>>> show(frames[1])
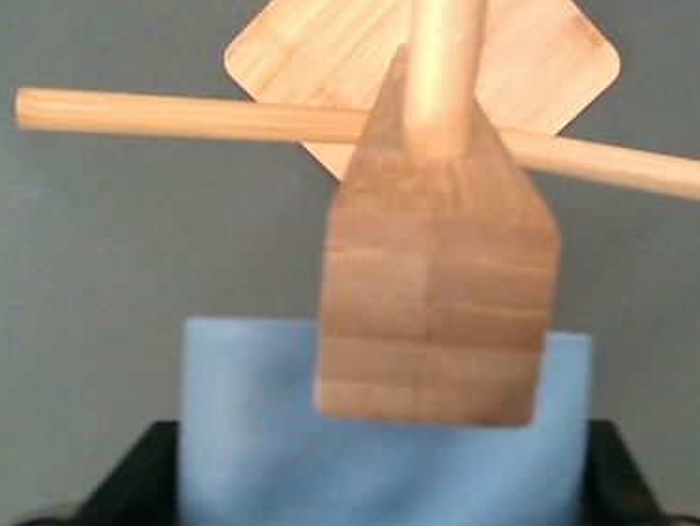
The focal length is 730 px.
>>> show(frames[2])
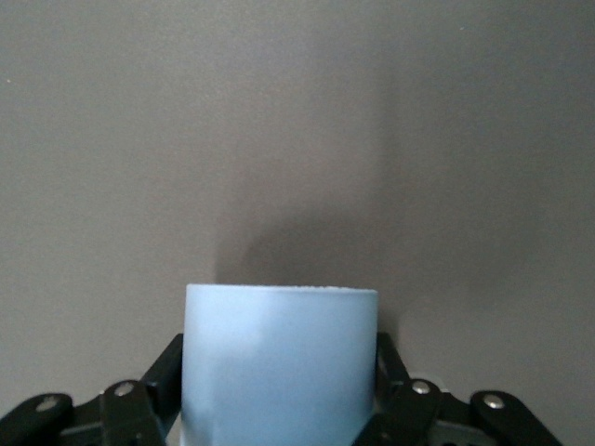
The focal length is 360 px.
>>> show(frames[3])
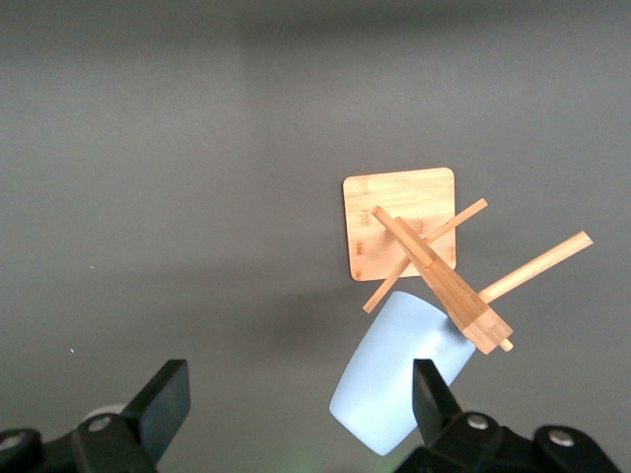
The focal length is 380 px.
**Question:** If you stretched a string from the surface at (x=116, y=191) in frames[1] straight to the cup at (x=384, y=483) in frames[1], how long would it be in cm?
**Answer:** around 36.5 cm

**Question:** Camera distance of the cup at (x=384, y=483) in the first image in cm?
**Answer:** around 11.7 cm

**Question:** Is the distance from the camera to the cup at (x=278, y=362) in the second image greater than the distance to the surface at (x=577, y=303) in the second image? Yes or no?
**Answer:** no

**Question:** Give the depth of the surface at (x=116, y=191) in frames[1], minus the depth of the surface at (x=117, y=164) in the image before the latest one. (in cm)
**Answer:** 25.2 cm

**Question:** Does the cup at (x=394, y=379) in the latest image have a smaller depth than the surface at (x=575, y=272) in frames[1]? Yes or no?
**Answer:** yes

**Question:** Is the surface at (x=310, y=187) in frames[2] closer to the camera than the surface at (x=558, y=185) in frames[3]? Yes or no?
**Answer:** yes

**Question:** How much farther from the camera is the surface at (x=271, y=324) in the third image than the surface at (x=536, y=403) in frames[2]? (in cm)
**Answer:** 45.2 cm

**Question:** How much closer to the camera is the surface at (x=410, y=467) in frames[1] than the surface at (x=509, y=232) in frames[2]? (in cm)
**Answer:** 6.0 cm

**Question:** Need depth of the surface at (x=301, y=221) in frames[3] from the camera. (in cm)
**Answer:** around 58.7 cm

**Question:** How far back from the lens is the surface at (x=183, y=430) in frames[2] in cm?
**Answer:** around 11.7 cm

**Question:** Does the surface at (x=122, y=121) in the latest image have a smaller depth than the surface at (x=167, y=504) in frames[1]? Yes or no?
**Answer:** no

